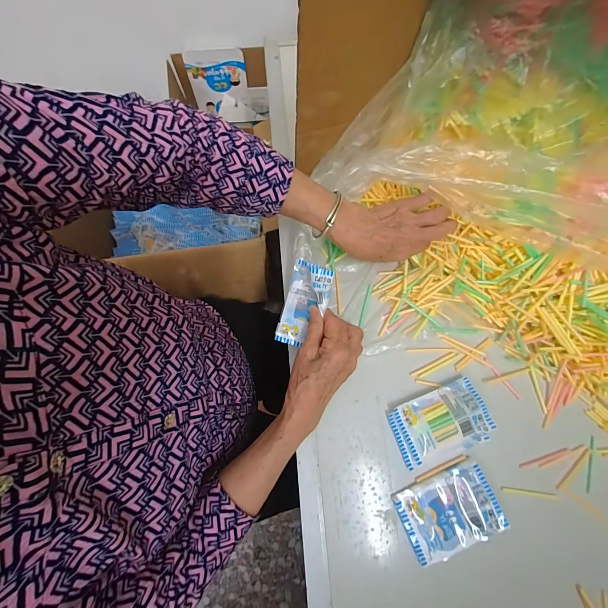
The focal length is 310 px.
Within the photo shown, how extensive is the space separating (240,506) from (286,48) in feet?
2.248

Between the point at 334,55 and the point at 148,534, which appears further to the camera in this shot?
the point at 334,55

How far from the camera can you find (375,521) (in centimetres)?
33.7

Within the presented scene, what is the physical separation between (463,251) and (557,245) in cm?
10.0

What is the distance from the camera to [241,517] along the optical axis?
1.016 ft

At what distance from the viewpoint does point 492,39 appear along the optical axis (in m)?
0.321

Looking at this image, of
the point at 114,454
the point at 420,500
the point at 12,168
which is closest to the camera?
the point at 12,168

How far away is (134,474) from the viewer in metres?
0.239

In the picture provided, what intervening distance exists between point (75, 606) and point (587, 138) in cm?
62.2

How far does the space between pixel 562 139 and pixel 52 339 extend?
0.526 m

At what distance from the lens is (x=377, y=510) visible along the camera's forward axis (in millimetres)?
340

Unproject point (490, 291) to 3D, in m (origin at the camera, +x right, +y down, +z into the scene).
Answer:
(0.239, -0.016, 0.391)

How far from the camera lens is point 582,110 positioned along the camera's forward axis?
34.1 cm

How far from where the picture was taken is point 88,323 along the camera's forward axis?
0.218 meters

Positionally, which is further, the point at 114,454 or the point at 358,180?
the point at 358,180

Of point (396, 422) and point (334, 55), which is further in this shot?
point (396, 422)

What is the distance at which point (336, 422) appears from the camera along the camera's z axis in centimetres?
36.6

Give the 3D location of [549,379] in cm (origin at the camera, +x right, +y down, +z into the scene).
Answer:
(30.6, 9.4, 38.0)

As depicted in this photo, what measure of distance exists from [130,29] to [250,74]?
0.342 meters

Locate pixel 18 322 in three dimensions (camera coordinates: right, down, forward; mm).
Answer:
(-164, 10, 176)

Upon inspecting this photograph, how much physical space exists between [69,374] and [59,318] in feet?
0.123

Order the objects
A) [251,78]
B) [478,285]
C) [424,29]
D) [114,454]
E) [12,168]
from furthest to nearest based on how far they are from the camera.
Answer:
[251,78]
[478,285]
[424,29]
[114,454]
[12,168]

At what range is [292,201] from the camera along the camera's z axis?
0.330 meters
